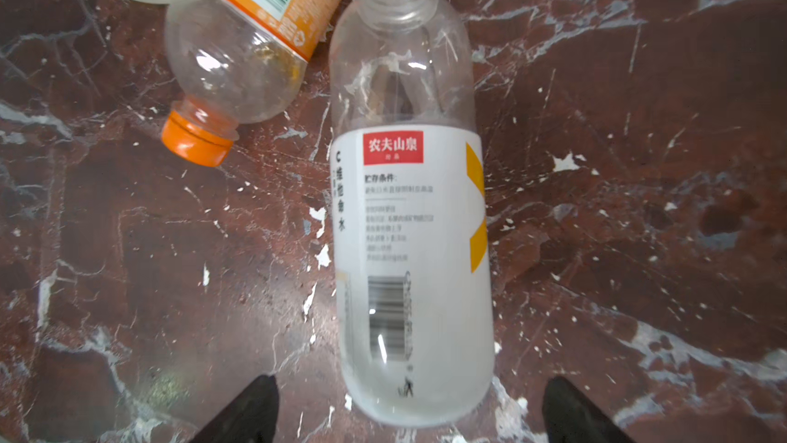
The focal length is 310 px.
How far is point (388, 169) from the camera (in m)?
0.11
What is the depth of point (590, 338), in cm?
16.0
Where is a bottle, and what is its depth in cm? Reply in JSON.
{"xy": [413, 276], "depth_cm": 10.7}
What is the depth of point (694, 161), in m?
0.15
